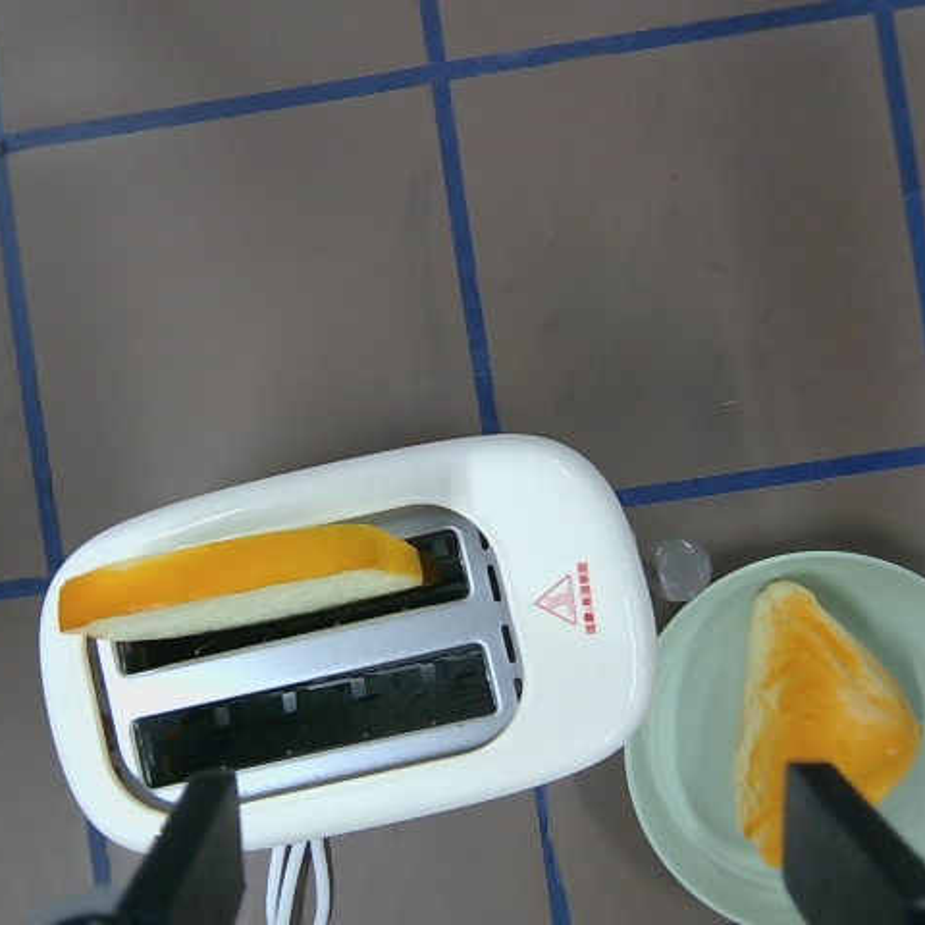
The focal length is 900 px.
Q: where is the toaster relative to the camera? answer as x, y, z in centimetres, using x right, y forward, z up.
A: 1.4, 34.6, -8.6
